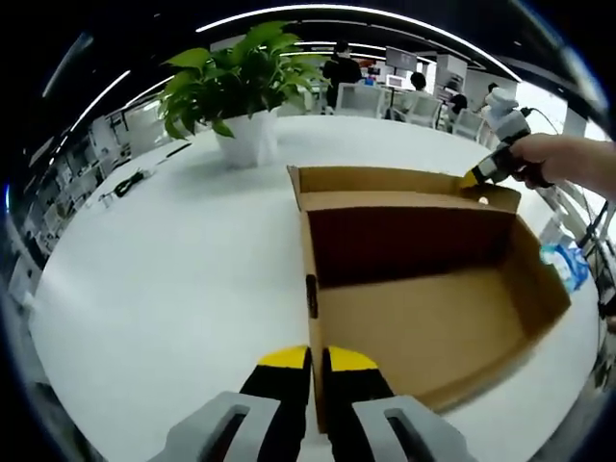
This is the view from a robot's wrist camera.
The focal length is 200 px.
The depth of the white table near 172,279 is 224 mm.
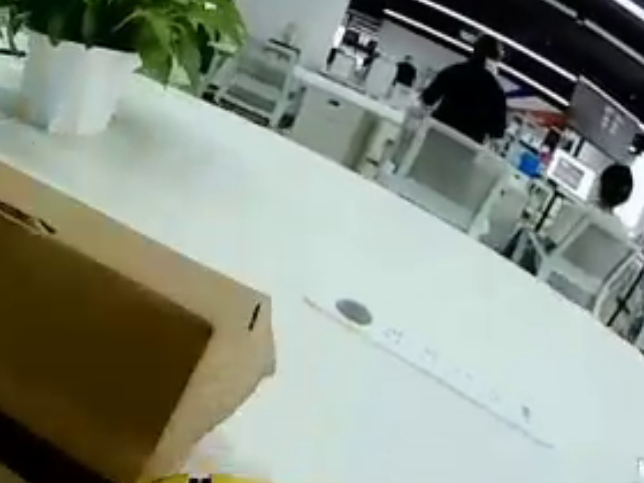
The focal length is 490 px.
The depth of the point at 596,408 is 544 mm.
